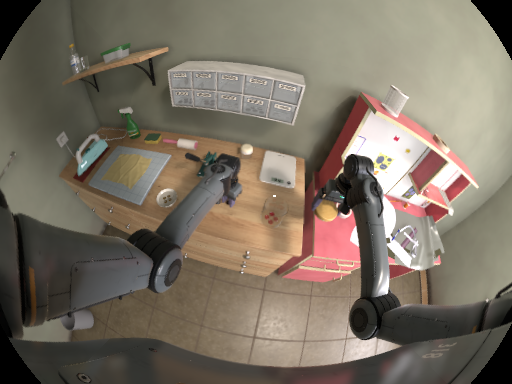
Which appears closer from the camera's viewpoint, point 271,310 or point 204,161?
point 204,161

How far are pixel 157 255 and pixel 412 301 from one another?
2.432 m

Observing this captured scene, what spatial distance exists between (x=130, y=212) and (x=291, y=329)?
134.7 centimetres

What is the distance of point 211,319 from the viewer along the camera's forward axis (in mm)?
1010

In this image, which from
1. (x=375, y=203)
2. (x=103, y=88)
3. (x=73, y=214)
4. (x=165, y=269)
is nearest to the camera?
(x=165, y=269)

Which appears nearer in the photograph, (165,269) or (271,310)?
(165,269)

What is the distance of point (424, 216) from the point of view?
84.8cm

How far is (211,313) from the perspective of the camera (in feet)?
3.407

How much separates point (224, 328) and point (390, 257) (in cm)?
118.7

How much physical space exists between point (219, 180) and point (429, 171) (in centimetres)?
103.1

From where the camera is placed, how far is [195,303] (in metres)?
1.064

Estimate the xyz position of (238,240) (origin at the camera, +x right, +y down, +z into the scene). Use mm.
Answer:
(-65, 181, 628)

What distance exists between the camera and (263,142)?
2.998ft

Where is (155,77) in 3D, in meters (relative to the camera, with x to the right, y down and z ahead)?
(-0.522, -0.594, 0.656)

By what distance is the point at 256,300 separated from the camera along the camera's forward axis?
1143 mm

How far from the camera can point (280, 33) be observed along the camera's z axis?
0.457 m

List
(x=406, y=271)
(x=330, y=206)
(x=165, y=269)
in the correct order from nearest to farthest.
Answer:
(x=165, y=269) → (x=330, y=206) → (x=406, y=271)

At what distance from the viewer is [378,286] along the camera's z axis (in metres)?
0.247

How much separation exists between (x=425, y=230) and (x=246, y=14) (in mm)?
1603

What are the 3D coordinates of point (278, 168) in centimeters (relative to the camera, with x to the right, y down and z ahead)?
(11.1, -11.6, 84.4)

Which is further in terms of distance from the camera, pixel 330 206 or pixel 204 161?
pixel 204 161

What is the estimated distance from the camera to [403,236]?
759mm

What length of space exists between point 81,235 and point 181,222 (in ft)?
0.663
